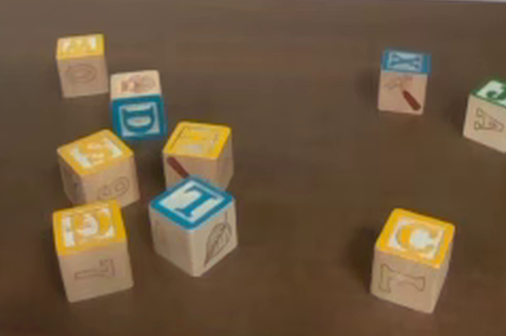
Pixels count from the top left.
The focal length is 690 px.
Question: For a two-finger grasp, how wide is the cube near (413, 247) in cm? Roughly is fine.
Answer: around 3 cm

